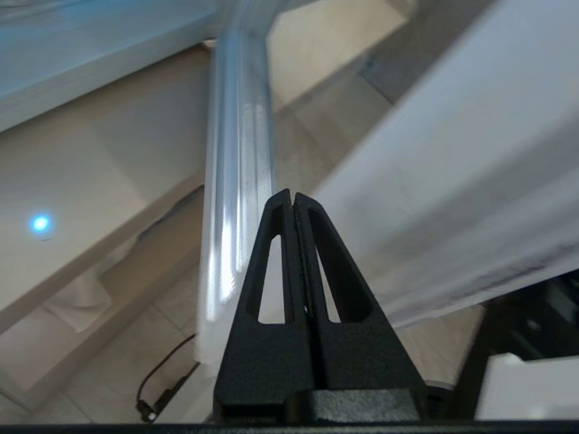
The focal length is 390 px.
Which of the spot at pixel 164,254 and the spot at pixel 80,327 is at the front, depth-wise? The spot at pixel 80,327.
Say how far the spot at pixel 22,378 is from the spot at pixel 164,254. (in inches) 13.4 inches.
Would you say the spot at pixel 22,378 or the spot at pixel 132,405 is farther from the camera? The spot at pixel 132,405.
How distant is the spot at pixel 102,177 from the spot at pixel 187,336 (inches)? 38.4 inches.
Camera distance of the spot at pixel 187,336 (inches)? 47.7 inches.
Depth estimate for the spot at pixel 162,107, please. (in inches) 16.0 inches.
Is it more than 9.1 inches from the camera to the spot at pixel 102,177? Reply YES or NO. YES.
